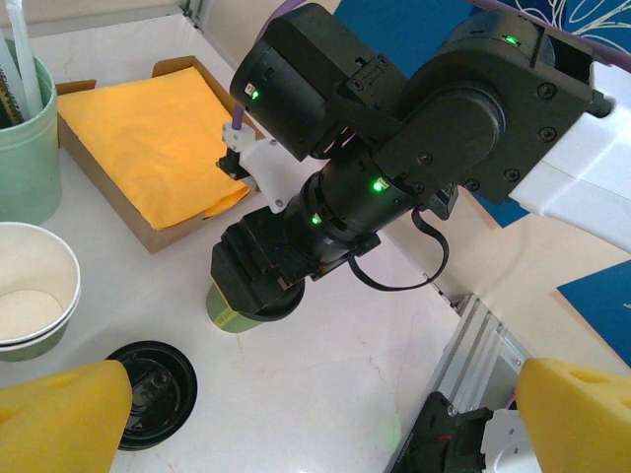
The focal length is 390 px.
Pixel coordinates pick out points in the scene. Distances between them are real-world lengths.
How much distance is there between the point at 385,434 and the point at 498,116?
1.454 ft

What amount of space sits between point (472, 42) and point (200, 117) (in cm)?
43.3

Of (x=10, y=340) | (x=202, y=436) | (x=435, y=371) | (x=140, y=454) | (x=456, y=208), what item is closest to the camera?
(x=10, y=340)

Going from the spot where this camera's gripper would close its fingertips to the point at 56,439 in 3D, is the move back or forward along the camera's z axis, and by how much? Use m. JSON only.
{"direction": "back", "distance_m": 0.023}

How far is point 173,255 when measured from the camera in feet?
1.505

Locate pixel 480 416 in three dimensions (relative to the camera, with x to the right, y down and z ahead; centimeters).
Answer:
(17.2, 18.9, 40.2)

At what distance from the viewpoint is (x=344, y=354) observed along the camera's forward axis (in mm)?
508

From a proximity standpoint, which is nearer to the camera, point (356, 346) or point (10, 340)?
point (10, 340)

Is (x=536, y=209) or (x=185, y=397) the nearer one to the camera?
(x=536, y=209)

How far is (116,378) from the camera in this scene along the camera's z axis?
9.0 centimetres

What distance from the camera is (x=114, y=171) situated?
41.6cm

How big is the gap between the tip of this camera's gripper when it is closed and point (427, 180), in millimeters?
118

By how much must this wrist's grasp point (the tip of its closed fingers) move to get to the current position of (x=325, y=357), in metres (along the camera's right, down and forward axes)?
(0.011, 0.120, 0.400)

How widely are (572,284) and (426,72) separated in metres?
0.551

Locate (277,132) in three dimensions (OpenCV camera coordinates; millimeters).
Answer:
(-22, -59, 222)

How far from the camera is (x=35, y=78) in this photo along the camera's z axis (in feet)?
1.061

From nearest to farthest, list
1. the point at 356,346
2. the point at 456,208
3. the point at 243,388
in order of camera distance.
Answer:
the point at 243,388 → the point at 356,346 → the point at 456,208

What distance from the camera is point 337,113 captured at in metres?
0.194

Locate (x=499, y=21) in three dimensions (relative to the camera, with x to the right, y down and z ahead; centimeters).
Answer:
(8.2, -9.6, 17.2)

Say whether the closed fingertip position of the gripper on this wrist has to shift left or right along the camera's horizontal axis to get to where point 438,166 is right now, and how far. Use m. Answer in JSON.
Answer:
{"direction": "right", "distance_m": 0.053}

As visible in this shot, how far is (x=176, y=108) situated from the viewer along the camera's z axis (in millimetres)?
508

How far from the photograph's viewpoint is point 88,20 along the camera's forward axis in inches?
22.44

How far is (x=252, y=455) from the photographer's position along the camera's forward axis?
1.316 feet

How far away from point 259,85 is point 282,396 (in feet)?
1.167

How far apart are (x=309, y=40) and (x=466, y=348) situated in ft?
1.854

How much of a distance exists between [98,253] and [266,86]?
1.033ft

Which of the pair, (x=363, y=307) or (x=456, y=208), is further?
(x=456, y=208)
